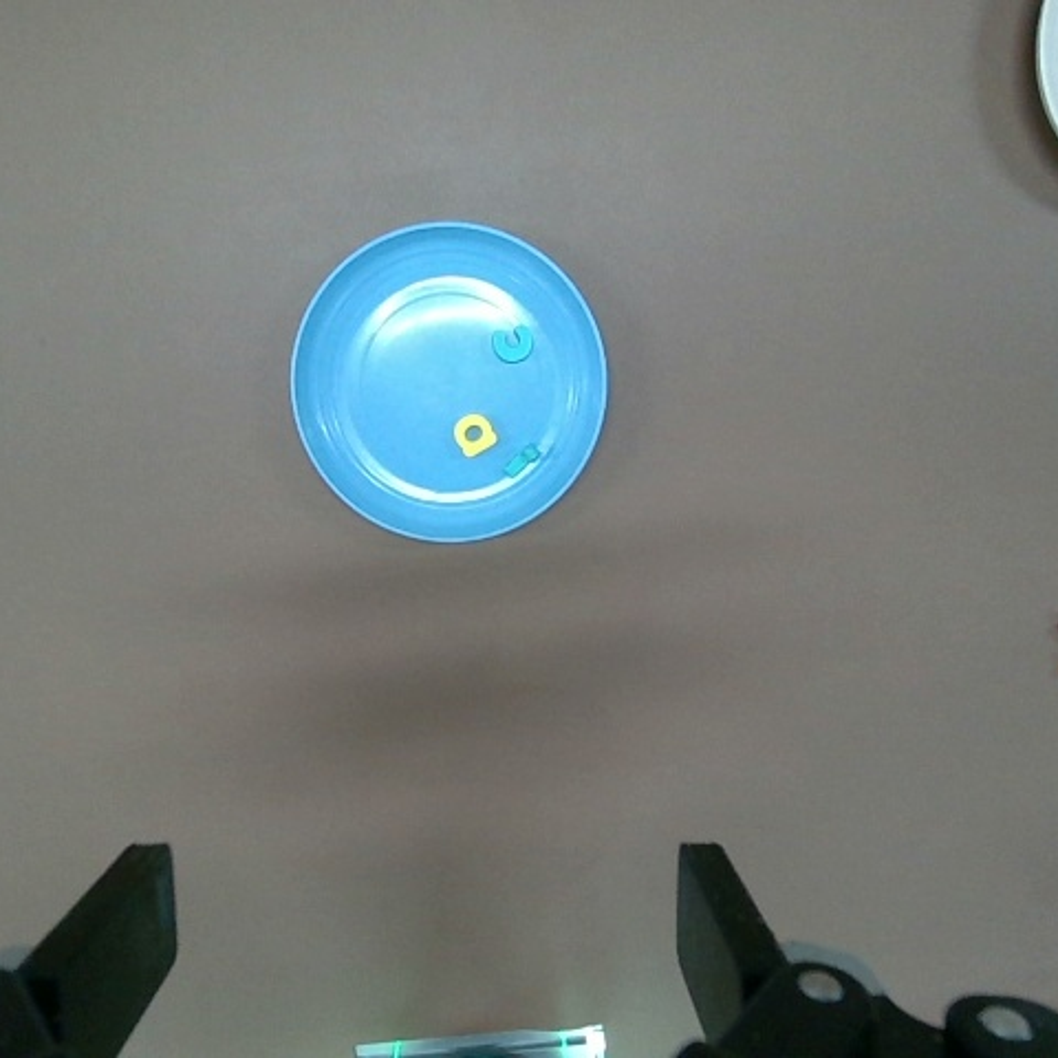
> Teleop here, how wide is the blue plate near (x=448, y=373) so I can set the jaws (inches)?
7.7 in
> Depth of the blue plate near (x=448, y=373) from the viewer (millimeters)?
550 mm
